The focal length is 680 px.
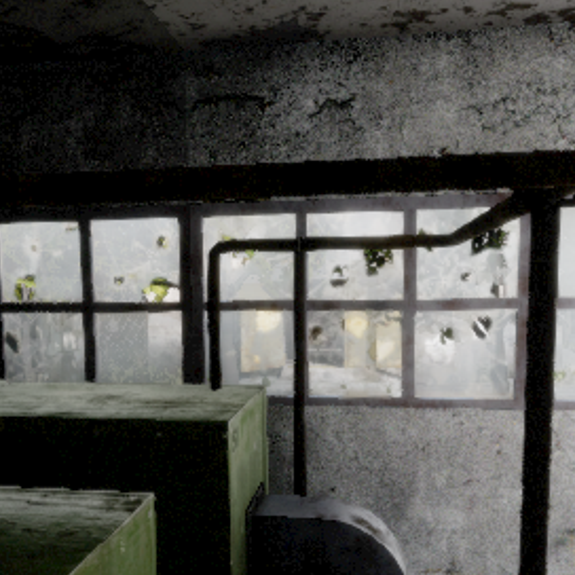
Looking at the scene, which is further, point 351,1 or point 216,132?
point 216,132

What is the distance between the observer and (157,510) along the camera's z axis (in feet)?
17.9

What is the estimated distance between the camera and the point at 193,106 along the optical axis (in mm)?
8467

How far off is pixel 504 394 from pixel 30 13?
36.1 feet

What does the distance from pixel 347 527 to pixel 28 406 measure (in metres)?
3.17

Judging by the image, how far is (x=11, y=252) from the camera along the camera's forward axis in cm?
1897

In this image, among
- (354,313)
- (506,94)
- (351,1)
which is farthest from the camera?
(354,313)

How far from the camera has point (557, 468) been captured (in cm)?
795

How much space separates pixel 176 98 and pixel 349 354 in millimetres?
23381

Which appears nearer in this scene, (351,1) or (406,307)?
(351,1)

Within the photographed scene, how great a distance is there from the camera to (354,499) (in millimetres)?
8225

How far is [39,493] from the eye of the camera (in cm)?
347

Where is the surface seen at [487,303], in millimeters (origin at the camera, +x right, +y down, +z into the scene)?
(2315, 241, 8090)

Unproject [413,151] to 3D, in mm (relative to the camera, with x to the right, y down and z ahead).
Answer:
(1429, -1513, 8160)

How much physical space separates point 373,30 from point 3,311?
5751 millimetres

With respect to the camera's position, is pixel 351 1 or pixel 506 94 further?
pixel 506 94

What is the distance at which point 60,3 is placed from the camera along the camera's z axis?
698 cm

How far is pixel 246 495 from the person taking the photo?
6.10 metres

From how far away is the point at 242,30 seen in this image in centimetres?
788

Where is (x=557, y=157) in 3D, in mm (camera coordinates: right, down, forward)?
(944, -438, 2519)

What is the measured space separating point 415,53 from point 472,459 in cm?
476

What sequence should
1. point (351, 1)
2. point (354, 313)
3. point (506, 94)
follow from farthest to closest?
point (354, 313)
point (506, 94)
point (351, 1)

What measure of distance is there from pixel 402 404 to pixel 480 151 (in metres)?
3.06
